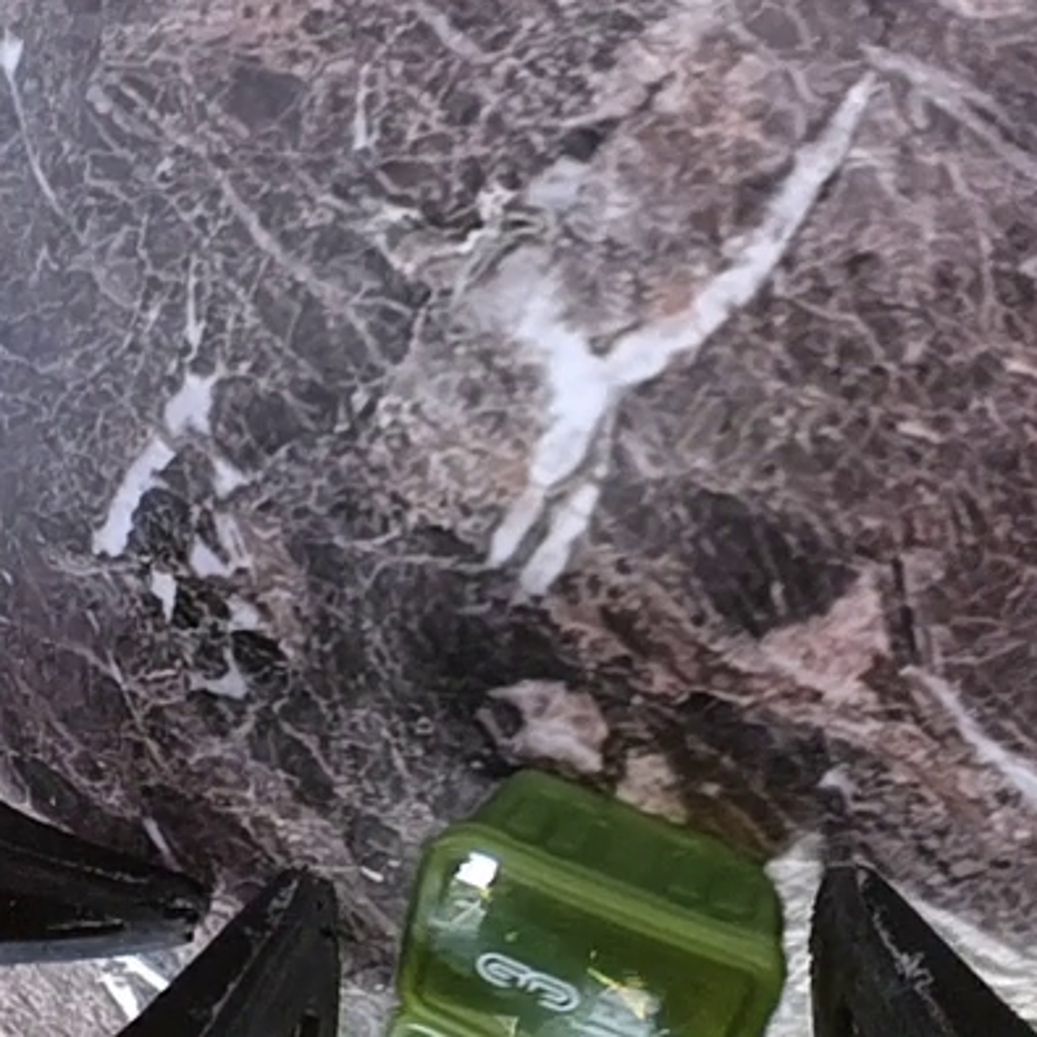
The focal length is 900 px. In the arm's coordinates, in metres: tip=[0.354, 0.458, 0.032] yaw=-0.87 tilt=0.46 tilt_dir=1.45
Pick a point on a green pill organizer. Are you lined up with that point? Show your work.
Green pill organizer: at (592, 943)
Going straight down, the gripper lands at: (575, 918)
Gap right in the picture: about 0.005 m
Gap up in the picture: about 0.005 m, after correcting for the viewing angle (in raw pixels, the point is below the landing spot)
Picture right, in the arm's axes = (cos(yaw), sin(yaw)) = (cos(-0.87), sin(-0.87)) = (0.645, -0.764)
Picture up, in the arm's axes = (-sin(yaw), cos(yaw)) = (0.764, 0.645)
Move = gap right * picture right + gap up * picture up = 0.005 * (0.645, -0.764) + 0.005 * (0.764, 0.645) = (0.007, -0.001) m
Target = tip + move = (0.354, 0.458) + (0.007, -0.001) = (0.361, 0.457) m
Distance to move = sqrt(0.007^2 + (-0.001)^2) = 0.007 m
Lined up (within 0.02 m)? 0.007 < 0.02, so yes
